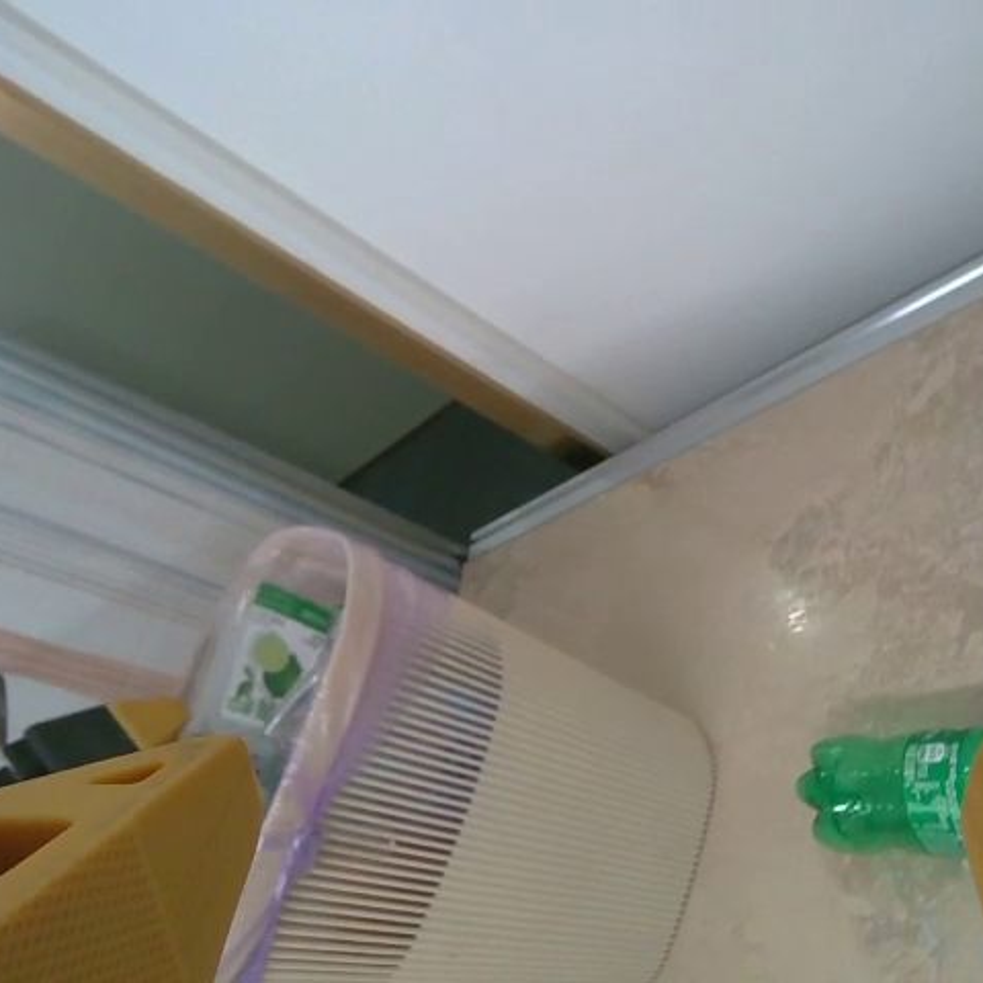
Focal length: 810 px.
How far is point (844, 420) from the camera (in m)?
0.619
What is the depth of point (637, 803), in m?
0.503
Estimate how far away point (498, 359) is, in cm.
82.6
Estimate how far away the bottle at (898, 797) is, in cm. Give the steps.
Real size ≈ 5.4 cm
Opposite edges: (898, 736), (898, 846)
Size in the image = 846 − 736 = 110 px
Distance from the camera = focal length × real size / size in the image = 810 × 5.4 / 110 = 39.8 cm
